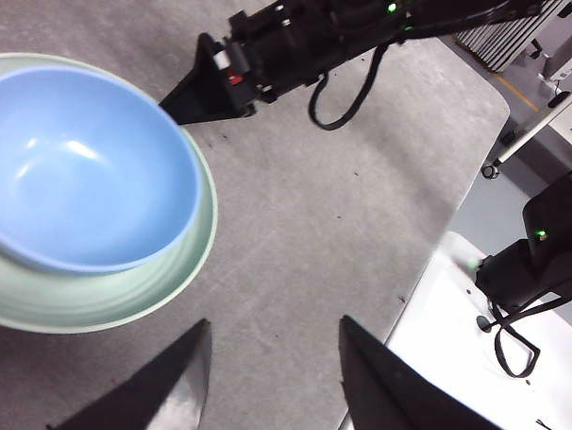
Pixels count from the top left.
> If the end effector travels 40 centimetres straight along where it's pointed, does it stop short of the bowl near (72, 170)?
nope
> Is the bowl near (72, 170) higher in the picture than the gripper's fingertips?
yep
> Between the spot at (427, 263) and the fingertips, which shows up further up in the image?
the spot at (427, 263)
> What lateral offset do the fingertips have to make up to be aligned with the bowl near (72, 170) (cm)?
14.0 centimetres left
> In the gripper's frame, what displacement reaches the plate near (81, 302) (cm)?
11.5 centimetres left; 5.9 centimetres down; 11.6 centimetres forward
